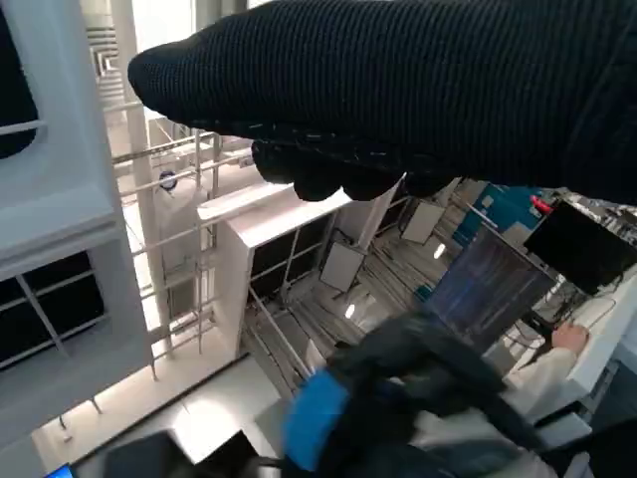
Give the 3D distance separating point <389, 87> and point <465, 368>.
14.2 cm
Could you estimate how far point <525, 83> is from the camera?
5.3 cm
Where along the depth axis is the glove at <399, 90>, counting from the camera?
6.0 cm
How far away from the viewer does point <232, 41> sit?
7.0 cm
the depth at point <389, 87>?
6.1 cm
How far into the scene is point <462, 58>, counting from the camera?
5.6 cm
